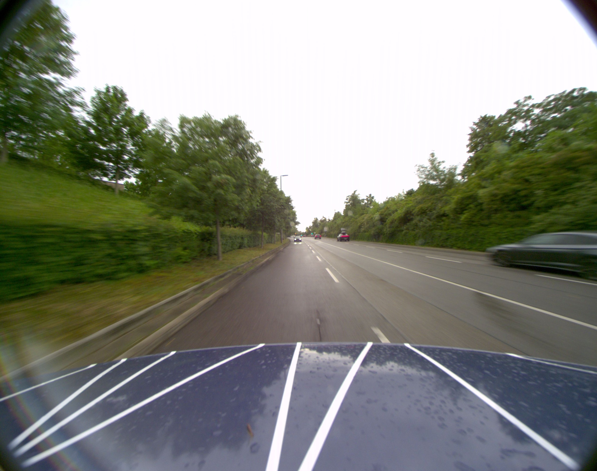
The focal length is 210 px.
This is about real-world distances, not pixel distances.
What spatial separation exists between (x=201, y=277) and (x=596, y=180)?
16847 millimetres

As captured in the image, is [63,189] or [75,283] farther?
[63,189]

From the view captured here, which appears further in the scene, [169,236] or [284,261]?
[284,261]

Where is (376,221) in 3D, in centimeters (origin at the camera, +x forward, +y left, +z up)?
(3143, -1158, 252)

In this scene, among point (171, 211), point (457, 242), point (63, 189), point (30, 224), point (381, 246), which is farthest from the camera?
point (381, 246)

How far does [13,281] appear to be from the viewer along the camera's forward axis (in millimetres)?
3097

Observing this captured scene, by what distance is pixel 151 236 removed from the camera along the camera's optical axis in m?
5.77

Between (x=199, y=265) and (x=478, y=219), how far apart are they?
17.4 metres

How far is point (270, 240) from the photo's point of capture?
28057 millimetres

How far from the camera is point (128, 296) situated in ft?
14.7

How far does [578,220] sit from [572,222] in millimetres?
185

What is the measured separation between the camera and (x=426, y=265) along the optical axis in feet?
33.8

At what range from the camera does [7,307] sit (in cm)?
308

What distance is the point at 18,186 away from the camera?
931 cm

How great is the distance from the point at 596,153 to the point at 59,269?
1965 cm

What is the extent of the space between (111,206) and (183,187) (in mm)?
10595

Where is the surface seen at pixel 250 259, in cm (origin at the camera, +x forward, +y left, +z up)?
(1163, 274, -123)

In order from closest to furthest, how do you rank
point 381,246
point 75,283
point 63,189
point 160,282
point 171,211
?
point 75,283
point 160,282
point 171,211
point 63,189
point 381,246

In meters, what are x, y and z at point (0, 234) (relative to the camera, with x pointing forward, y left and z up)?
(2.89, 4.13, 0.04)

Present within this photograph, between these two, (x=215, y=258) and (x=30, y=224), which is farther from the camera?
(x=215, y=258)

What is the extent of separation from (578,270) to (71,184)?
26.1 meters

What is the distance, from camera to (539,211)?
12.1 m

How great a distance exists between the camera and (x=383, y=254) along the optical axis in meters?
16.4
